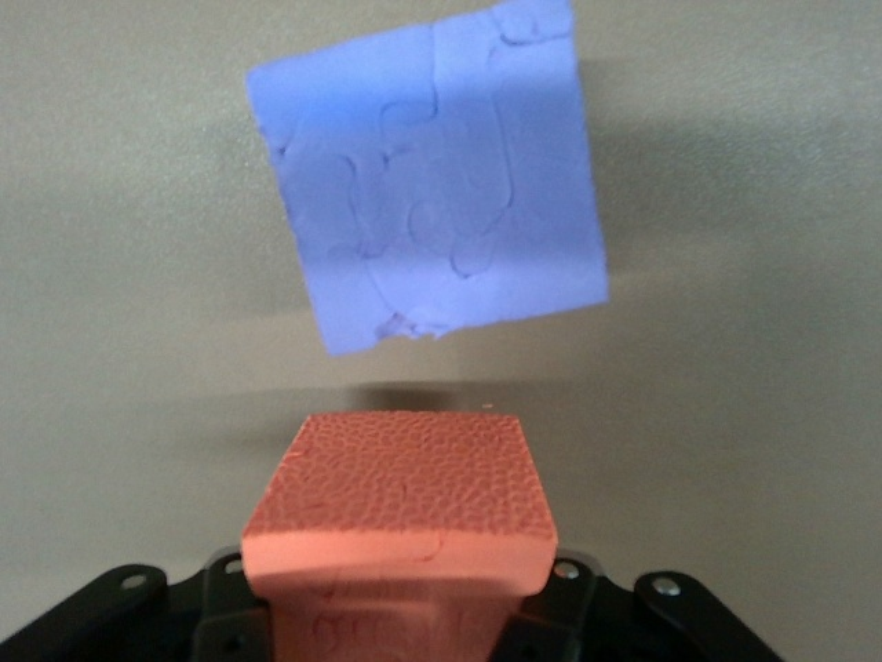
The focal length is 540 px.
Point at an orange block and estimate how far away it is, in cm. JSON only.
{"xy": [400, 534], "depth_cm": 9.5}
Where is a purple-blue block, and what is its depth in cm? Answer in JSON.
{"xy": [427, 145], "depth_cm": 10.2}
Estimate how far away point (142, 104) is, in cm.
15.5
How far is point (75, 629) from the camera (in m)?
0.09
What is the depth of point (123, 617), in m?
0.10
